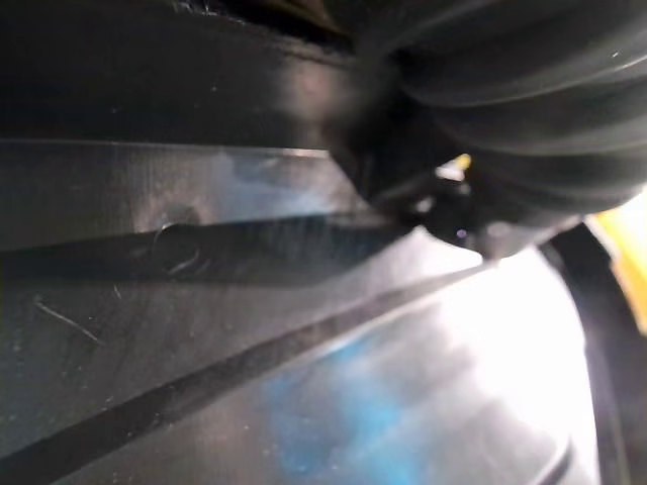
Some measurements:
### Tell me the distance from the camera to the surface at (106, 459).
3 inches.

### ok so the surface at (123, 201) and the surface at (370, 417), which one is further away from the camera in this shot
The surface at (370, 417).

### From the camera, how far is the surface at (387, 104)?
4 inches.

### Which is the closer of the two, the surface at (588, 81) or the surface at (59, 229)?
The surface at (588, 81).

